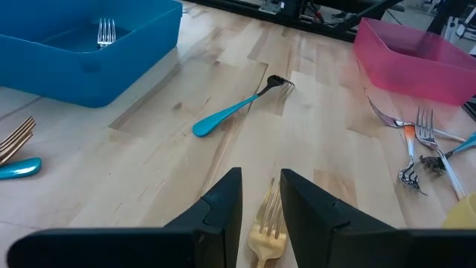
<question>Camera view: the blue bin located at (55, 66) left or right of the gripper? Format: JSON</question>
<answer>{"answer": "left"}</answer>
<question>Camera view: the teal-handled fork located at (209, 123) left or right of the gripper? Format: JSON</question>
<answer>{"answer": "left"}</answer>
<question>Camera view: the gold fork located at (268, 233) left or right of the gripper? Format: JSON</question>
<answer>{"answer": "right"}</answer>
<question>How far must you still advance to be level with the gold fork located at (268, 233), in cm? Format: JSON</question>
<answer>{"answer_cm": 5}</answer>
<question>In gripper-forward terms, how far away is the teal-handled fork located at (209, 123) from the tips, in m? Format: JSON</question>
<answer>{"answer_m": 0.17}</answer>
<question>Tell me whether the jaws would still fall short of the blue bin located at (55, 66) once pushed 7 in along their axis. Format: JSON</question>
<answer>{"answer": false}</answer>
